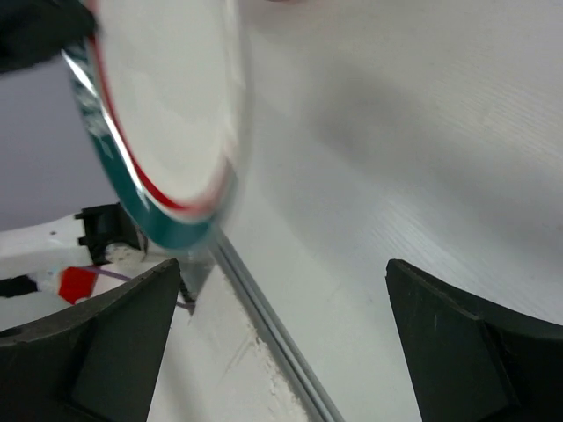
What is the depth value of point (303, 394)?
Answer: I'd say 15.4 in.
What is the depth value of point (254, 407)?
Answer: I'd say 17.3 in.
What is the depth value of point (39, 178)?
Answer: I'd say 27.5 in.
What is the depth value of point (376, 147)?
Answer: I'd say 13.7 in.
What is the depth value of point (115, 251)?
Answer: I'd say 19.1 in.
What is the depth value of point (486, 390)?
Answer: I'd say 3.0 in.
